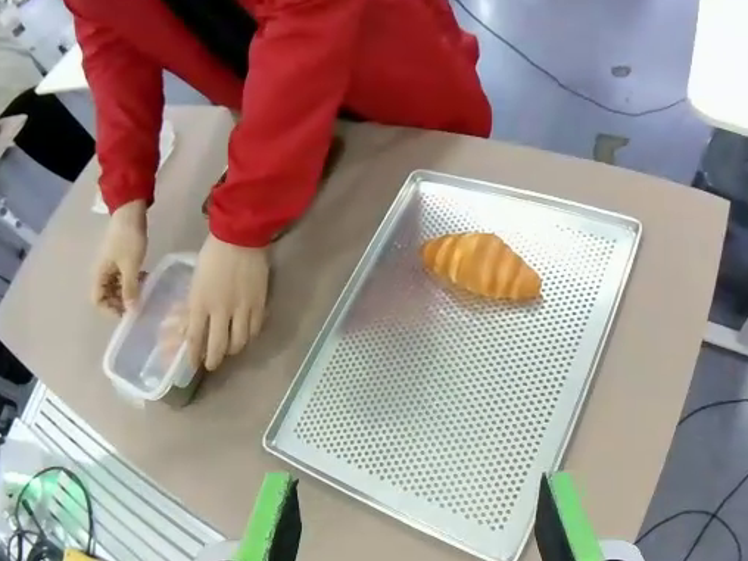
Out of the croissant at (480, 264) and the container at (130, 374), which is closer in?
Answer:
The croissant.
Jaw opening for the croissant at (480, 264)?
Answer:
2.6 in.
